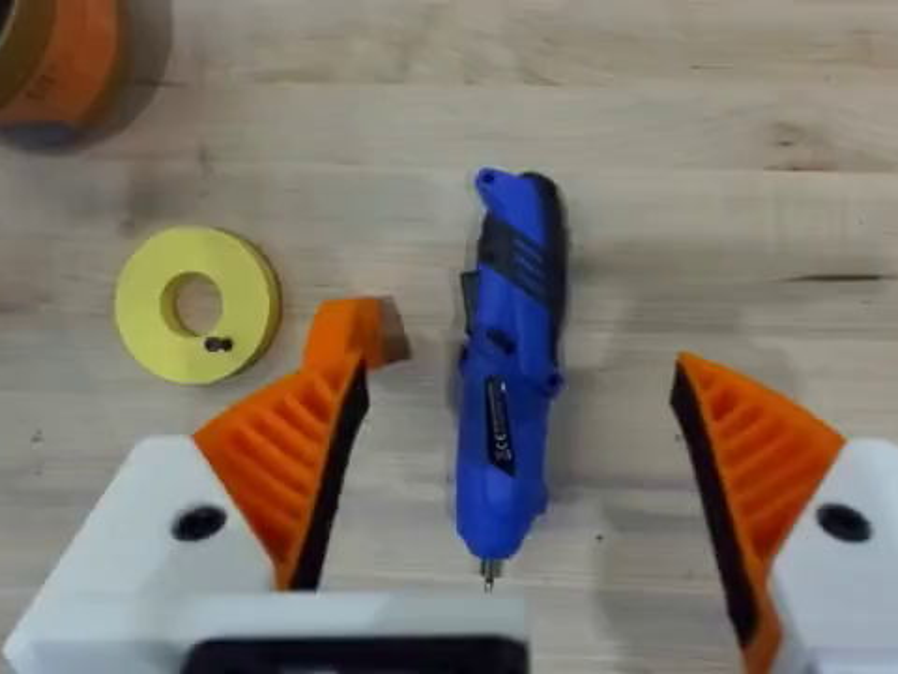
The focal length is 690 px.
The yellow disc has a width of 91 mm.
The true length of the blue screwdriver, not its pixel size, is 199 mm.
The width of the blue screwdriver is 53 mm.
The blue screwdriver at (513,382) lies at a distance from the small dark screw at (217,343) of about 162 mm.
